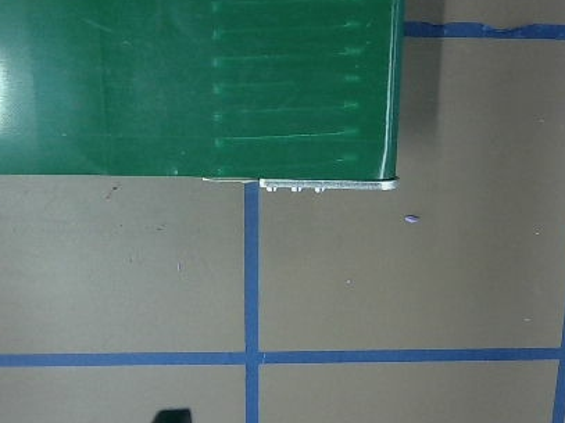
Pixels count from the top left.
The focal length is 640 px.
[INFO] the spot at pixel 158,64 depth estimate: 35.9 cm.
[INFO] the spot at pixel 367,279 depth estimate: 47.2 cm.
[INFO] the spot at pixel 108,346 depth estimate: 49.1 cm.
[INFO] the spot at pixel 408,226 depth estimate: 45.9 cm.
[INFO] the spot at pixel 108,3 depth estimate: 35.3 cm.
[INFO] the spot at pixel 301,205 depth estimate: 45.6 cm.
